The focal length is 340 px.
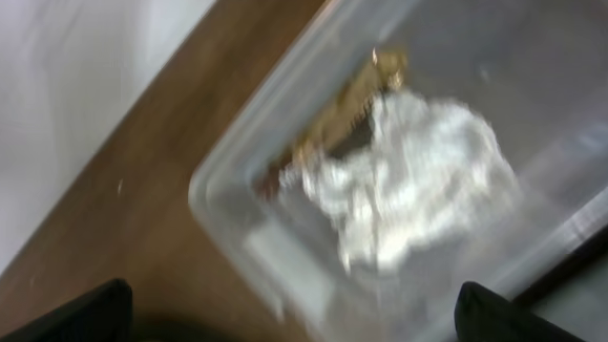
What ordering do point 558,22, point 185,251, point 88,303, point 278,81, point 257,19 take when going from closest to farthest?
point 88,303
point 278,81
point 558,22
point 257,19
point 185,251

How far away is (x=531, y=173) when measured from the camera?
0.269 metres

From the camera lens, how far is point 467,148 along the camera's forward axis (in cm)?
25.2

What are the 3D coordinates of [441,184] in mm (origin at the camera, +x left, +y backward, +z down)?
(-104, -262, 10)

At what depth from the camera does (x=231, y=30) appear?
33.9 cm

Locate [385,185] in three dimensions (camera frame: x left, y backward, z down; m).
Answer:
(-0.063, -0.265, 0.011)

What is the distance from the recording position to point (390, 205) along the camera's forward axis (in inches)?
10.52

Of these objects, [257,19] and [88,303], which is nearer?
[88,303]

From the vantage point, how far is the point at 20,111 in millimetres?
284

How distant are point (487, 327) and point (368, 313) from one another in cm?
23.8

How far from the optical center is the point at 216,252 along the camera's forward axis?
0.357 meters

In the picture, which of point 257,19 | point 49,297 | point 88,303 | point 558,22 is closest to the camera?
point 88,303

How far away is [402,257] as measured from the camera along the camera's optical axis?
0.988ft

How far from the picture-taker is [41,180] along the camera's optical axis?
0.367m

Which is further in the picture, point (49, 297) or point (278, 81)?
point (49, 297)

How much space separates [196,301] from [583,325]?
0.348 metres

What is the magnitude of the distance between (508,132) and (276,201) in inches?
8.03

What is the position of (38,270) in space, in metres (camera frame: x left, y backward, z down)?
(0.349, -0.431, 0.131)

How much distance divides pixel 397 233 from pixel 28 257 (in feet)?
1.550

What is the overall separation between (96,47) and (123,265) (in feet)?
0.805

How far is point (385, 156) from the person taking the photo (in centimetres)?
26.6

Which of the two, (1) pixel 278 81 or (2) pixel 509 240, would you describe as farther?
(2) pixel 509 240

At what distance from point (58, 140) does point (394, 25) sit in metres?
0.343
